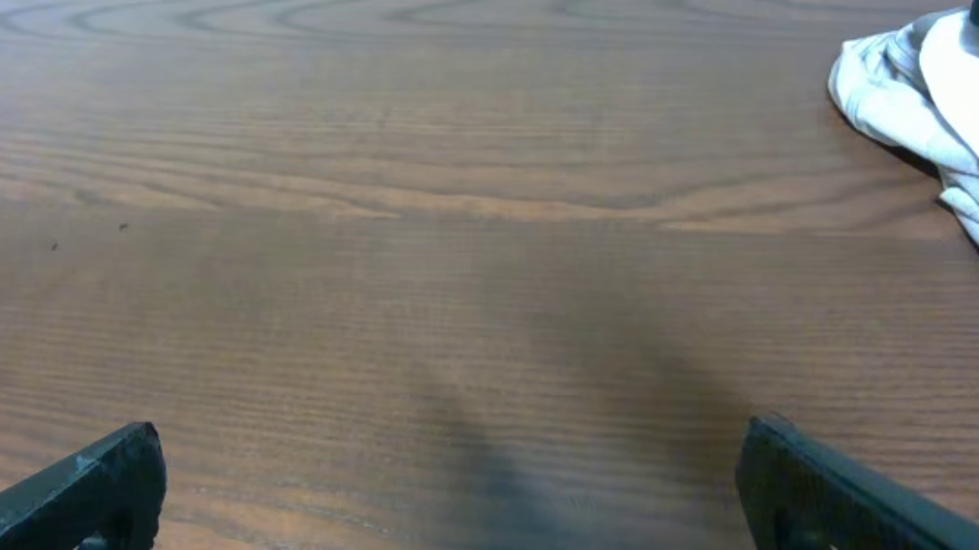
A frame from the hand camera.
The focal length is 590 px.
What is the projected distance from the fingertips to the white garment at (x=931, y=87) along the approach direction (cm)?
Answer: It's 25.7 centimetres.
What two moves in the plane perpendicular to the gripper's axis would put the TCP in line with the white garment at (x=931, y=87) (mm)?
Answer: It's 265 millimetres right and 23 millimetres up.
